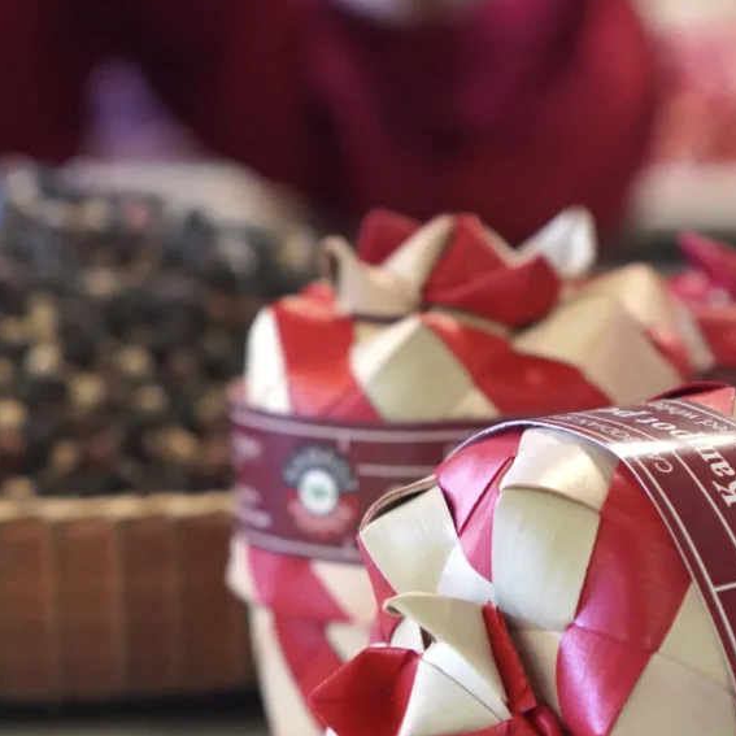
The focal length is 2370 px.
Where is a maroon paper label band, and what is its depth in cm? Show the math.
Position in the image: (326, 477)
Endpoints: (238, 497), (482, 430)
Span in pixels = √((482 - 238)² + (497 - 430)²) = 253 px
True span ≈ 3.9 cm
Depth = focal length · true span / span in pixels = 2370 · 3.9 / 253 = 36.5 cm
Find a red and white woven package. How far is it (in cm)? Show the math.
Position in the image: (405, 413)
Endpoints: (255, 652), (576, 210)
Span in pixels = √((576 - 255)² + (652 - 210)²) = 546 px
True span ≈ 8.4 cm
Depth = focal length · true span / span in pixels = 2370 · 8.4 / 546 = 36.5 cm
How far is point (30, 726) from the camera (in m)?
0.429
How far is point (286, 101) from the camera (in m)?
0.837
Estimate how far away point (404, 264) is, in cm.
36.8
